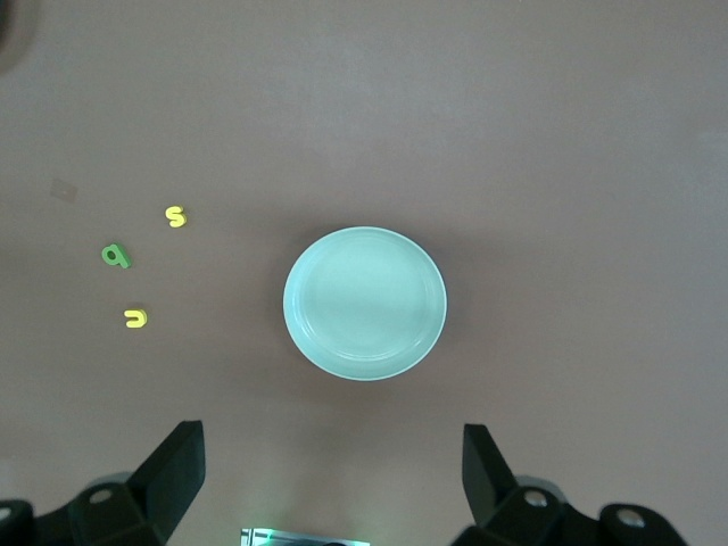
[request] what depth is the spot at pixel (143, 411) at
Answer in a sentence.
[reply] The distance between the lens and the spot at pixel (143, 411) is 60.8 cm.
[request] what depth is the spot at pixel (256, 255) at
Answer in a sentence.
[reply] The distance between the lens and the spot at pixel (256, 255) is 54.6 cm.
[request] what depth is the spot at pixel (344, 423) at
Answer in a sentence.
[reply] The distance between the lens and the spot at pixel (344, 423) is 60.9 cm.
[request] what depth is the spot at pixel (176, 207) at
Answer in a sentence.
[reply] The distance between the lens and the spot at pixel (176, 207) is 52.7 cm.
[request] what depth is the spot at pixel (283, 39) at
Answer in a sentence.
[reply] The distance between the lens and the spot at pixel (283, 39) is 47.8 cm.
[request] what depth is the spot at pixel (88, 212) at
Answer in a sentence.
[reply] The distance between the lens and the spot at pixel (88, 212) is 53.2 cm.
